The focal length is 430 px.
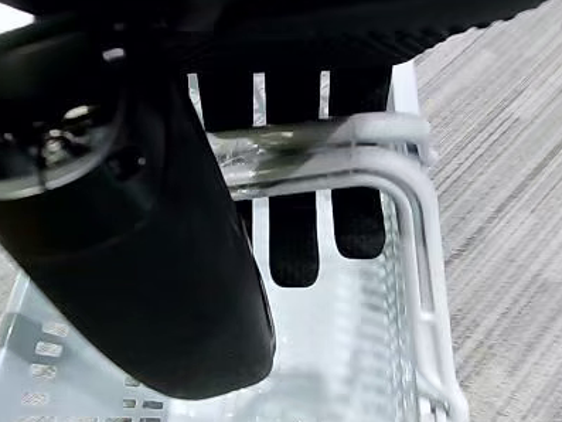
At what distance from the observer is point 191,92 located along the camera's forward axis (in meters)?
0.139

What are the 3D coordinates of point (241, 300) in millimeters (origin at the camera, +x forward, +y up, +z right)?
(80, -17, -8)

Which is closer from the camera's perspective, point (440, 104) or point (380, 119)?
point (380, 119)

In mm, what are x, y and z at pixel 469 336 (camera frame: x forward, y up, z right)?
(604, -171, 257)

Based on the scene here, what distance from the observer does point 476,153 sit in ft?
2.428

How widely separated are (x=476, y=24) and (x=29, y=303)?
0.268 meters

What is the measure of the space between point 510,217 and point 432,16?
27.76 inches

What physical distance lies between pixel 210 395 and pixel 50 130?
6.7 centimetres

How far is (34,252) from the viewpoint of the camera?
0.058 meters

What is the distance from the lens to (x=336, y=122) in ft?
0.315

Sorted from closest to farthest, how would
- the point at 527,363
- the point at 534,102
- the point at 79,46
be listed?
1. the point at 79,46
2. the point at 527,363
3. the point at 534,102

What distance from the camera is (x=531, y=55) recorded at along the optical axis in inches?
32.89

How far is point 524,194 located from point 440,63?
300 millimetres

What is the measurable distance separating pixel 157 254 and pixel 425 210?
0.230 ft

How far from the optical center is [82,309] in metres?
0.068

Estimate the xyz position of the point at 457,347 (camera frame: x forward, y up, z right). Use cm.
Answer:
(59.7, -18.5, 23.8)

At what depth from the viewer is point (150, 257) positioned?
0.208ft

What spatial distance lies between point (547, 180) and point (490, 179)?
0.087 m

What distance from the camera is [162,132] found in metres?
0.060

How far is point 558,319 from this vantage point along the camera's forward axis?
61.3cm

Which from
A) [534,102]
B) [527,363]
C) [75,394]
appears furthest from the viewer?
[534,102]

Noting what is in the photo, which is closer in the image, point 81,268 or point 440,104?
point 81,268

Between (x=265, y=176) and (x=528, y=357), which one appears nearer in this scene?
(x=265, y=176)
